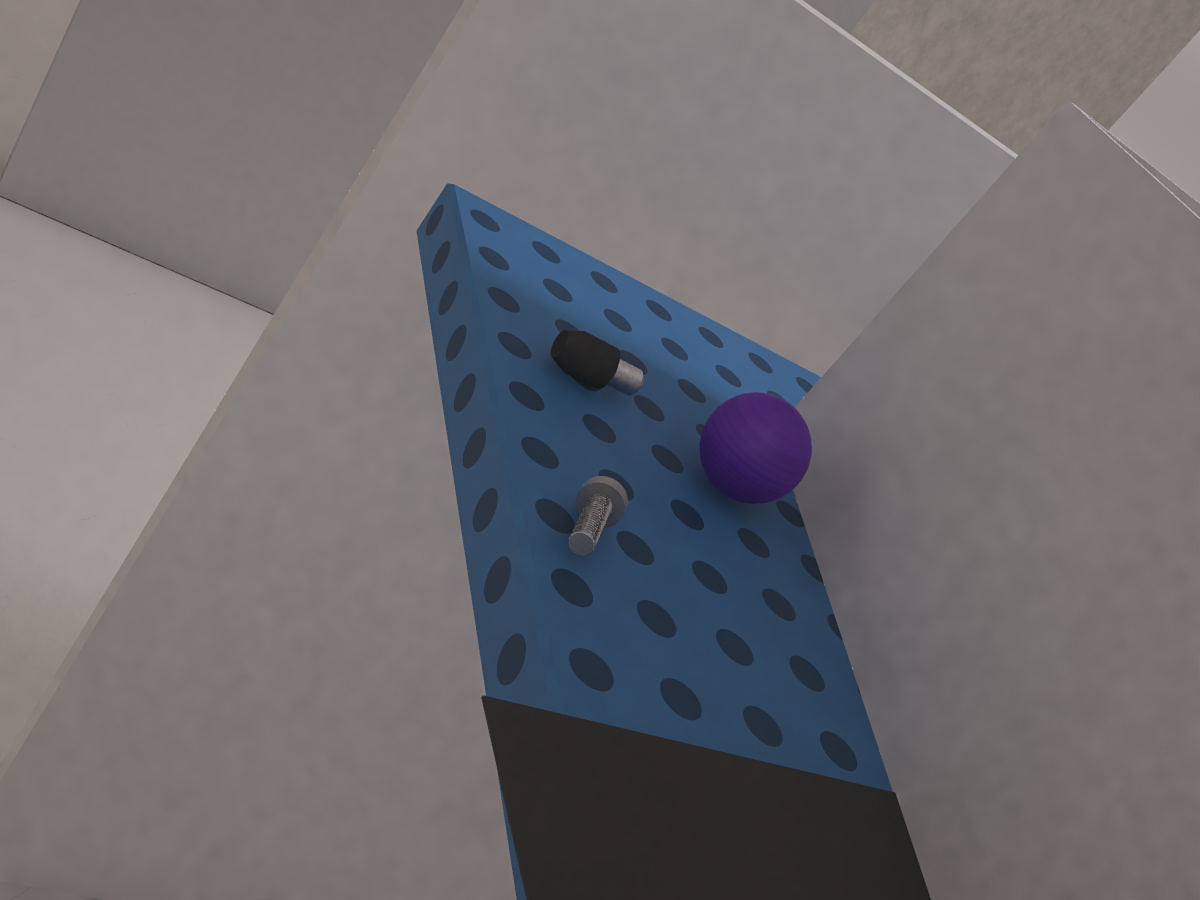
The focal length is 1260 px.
Seen from the camera, which is farther off, the bolt at pixel (596, 512) or the plug at pixel (595, 362)? the plug
From the camera's viewpoint, is point (575, 379) closer in than point (957, 576)? nope
Estimate the distance between the camera and the ball at pixel (755, 448). 43.0cm
Estimate the camera's range to point (382, 652). 78.4cm
Distance from the bolt at pixel (596, 512) to the ball at pixel (755, 448)? 8.5cm
Can you tell how far point (89, 840) is from the camera? 84.6cm
How much extra distance from the camera does point (984, 175) have compared with point (916, 393)? 19.2cm
Taking 80cm as the threshold, is point (913, 679) beyond it from the camera? nope
